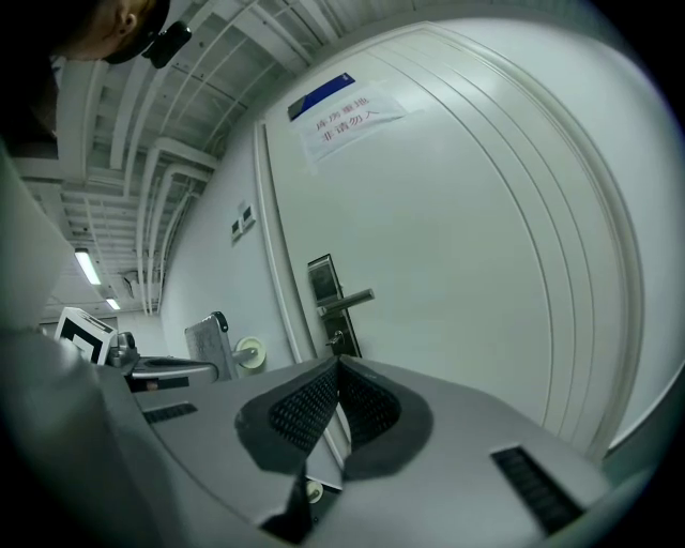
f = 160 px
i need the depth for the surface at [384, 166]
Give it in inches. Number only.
13.3
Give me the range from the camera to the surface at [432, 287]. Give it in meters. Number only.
0.300
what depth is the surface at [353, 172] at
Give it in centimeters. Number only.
37.1
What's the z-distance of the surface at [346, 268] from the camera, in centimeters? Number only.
38.1
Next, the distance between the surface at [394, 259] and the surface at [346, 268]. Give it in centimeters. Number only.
11.3
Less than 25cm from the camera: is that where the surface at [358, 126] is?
no
